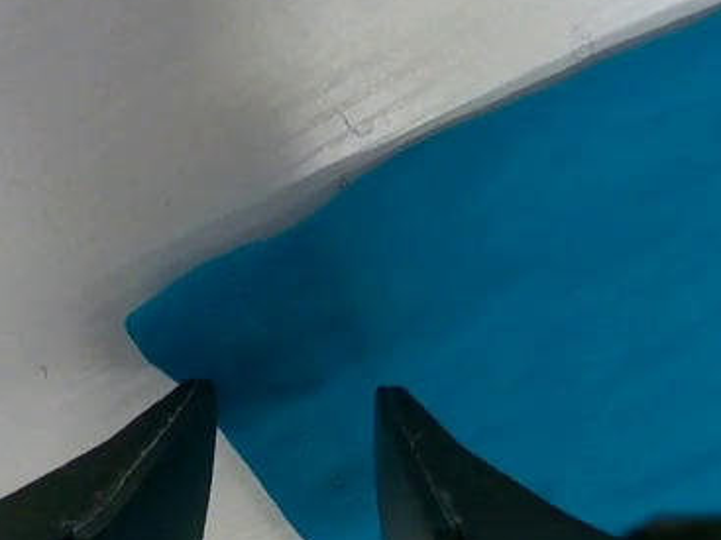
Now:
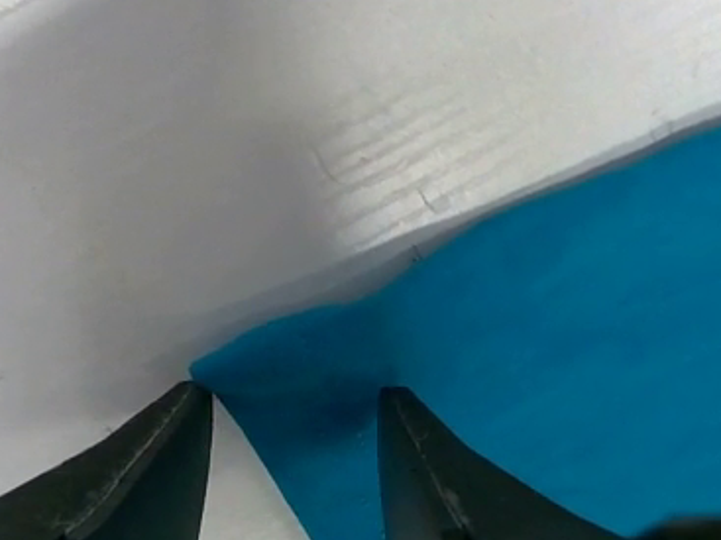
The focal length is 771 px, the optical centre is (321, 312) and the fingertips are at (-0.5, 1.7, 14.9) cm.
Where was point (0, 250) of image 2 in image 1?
out of view
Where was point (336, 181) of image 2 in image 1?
[260, 108]
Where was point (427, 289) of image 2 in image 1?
[355, 218]
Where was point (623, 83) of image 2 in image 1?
out of view
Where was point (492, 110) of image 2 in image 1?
[411, 30]
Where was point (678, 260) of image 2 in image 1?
[605, 183]
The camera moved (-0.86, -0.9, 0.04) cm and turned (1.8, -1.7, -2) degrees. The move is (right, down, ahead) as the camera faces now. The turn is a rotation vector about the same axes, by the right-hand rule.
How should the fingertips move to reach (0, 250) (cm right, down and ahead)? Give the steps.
Same point in image 1: out of view, so can't triangulate
Depth ≈ 13.2 cm
Right of the camera = (x - centre x) · depth / focal length = (0 - 321) · 13.2 / 771 = -5.5 cm
Down from the camera = (y - centre y) · depth / focal length = (250 - 312) · 13.2 / 771 = -1.1 cm
From the fingertips = (right, down, depth) - fingertips = (-5.5, -1.1, 13.2) - (-0.5, 1.7, 14.9) = (-5.0, -2.8, -1.7) cm
Between the fingers? no
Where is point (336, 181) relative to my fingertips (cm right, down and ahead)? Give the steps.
Same point in image 1: (260, 108)
Lens distortion: small
Corrected for the turn = (260, 108) rotated by (-1.8, 1.7, 2) degrees = (290, 132)
Parallax in y = 132 - 181 = -49 px
Pixels from centre = 132 - 312 = -180 px
Depth = (focal length · move down - pixels from centre · move ahead) / parallax = (771 · (-0.9) - (-180) · 0.04) / (-49) = (-693.9 - (-7.2)) / (-49) = -686.7 / (-49) = 14.0 cm
Right of the camera = (x - centre x) · depth / focal length = (336 - 321) · 14.0 / 771 = 0.3 cm
Down from the camera = (y - centre y) · depth / focal length = (181 - 312) · 14.0 / 771 = -2.4 cm
From the fingertips = (right, down, depth) - fingertips = (0.3, -2.4, 14.0) - (-0.5, 1.7, 14.9) = (0.8, -4.1, -0.9) cm
Between the fingers? no
